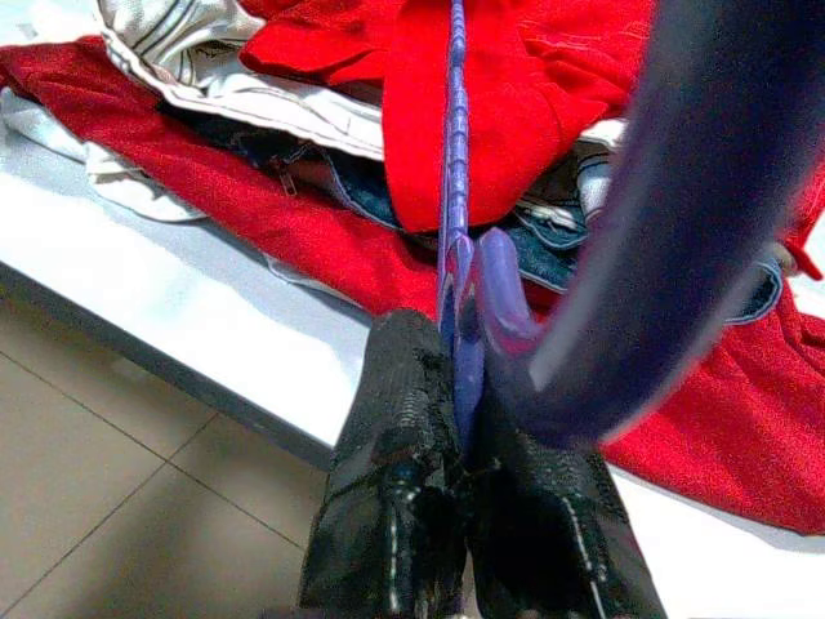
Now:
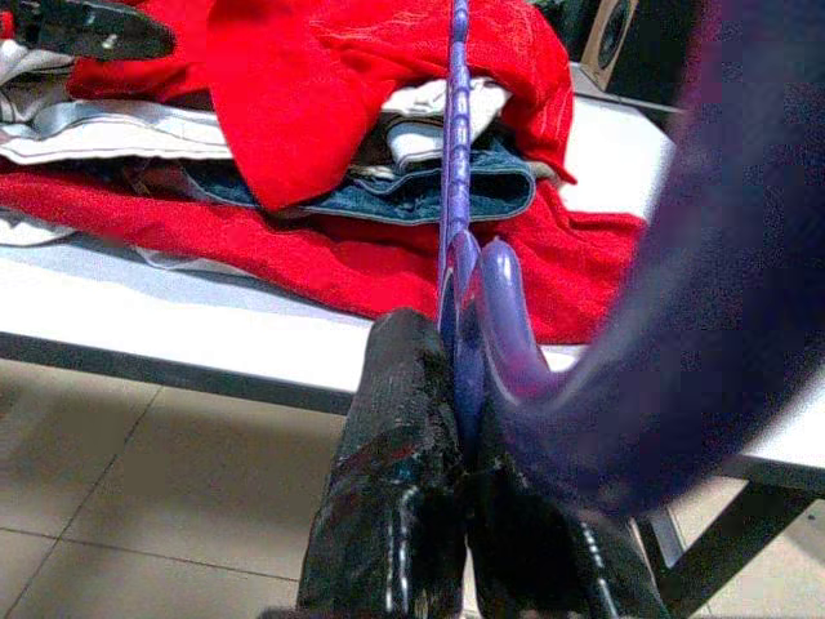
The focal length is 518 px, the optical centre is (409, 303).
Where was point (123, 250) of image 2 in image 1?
[249, 248]
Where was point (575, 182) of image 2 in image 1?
[819, 278]
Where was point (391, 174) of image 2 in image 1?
[573, 223]
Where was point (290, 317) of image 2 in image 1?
hidden
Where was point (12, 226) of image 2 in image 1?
[154, 197]
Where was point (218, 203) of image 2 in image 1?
[361, 216]
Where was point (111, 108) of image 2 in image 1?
[279, 87]
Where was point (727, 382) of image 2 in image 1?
on the gripper
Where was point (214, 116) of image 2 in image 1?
[380, 112]
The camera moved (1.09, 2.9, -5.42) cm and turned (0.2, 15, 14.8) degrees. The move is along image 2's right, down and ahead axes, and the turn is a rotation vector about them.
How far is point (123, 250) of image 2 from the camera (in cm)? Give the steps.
In image 1: (249, 248)
Lens distortion: small
Without the rotation = (249, 248) rotated by (-0.2, -15, -14.8) degrees = (75, 310)
Parallax in y = 310 - 250 = 60 px
Pixels from centre = 310 - 303 = 7 px
Depth = (focal length · move down - pixels from centre · move ahead) / parallax = (518 · 2.9 - 7 · (-5.42)) / 60 = (1502.2 - (-37.94)) / 60 = 1540.14 / 60 = 25.7 cm
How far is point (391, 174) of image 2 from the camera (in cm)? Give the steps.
In image 1: (573, 223)
Lens distortion: small
Without the rotation = (573, 223) rotated by (-0.2, -15, -14.8) degrees = (409, 207)
Parallax in y = 207 - 174 = 33 px
Pixels from centre = 207 - 303 = -96 px
Depth = (focal length · move down - pixels from centre · move ahead) / parallax = (518 · 2.9 - (-96) · (-5.42)) / 33 = (1502.2 - 520.32) / 33 = 981.88 / 33 = 29.8 cm
